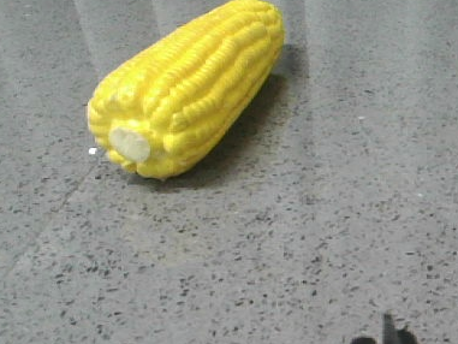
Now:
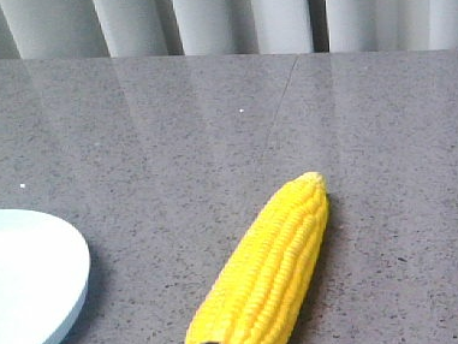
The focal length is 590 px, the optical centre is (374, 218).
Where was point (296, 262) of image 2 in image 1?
[238, 53]
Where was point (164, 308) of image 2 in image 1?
[76, 121]
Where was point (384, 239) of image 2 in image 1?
[348, 77]
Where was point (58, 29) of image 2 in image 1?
out of view
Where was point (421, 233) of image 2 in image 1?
[392, 74]
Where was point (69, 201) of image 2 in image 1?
out of view
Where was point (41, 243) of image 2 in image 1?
out of view
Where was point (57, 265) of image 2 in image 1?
out of view
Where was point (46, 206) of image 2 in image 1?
out of view
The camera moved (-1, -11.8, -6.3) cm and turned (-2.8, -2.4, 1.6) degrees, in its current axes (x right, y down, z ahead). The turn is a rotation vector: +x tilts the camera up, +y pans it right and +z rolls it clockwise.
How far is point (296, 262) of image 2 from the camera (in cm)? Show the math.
In image 1: (238, 53)
Lens distortion: small
Without the rotation = (238, 53) rotated by (2.8, 2.4, -1.6) degrees = (257, 27)
Disparity in y = 27 − 262 = -235 px
Pixels from centre = 27 − 218 = -191 px
Depth = (focal length × move down − pixels from centre × move ahead) / disparity = (590 × (-11.8) − (-191) × (-6.3)) / (-235) = (-6962 − 1203.3) / (-235) = -8165.3 / (-235) = 34.7 cm
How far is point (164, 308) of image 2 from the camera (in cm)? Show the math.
In image 1: (76, 121)
Lens distortion: small
Without the rotation = (76, 121) rotated by (2.8, 2.4, -1.6) degrees = (101, 101)
Disparity in y = 101 − 308 = -207 px
Pixels from centre = 101 − 218 = -117 px
Depth = (focal length × move down − pixels from centre × move ahead) / disparity = (590 × (-11.8) − (-117) × (-6.3)) / (-207) = (-6962 − 737.1) / (-207) = -7699.1 / (-207) = 37.2 cm
